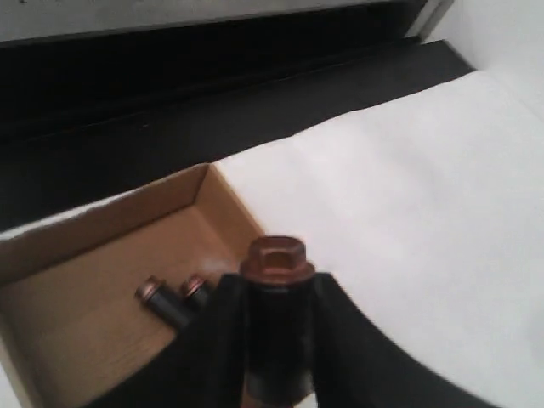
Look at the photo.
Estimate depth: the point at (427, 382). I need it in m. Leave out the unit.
0.066

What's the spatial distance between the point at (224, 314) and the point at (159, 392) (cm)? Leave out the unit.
2.8

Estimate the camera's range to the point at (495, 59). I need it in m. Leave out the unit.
0.607

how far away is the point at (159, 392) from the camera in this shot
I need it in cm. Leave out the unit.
6.5

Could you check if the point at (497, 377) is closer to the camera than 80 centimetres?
yes

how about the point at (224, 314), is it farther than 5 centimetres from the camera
yes

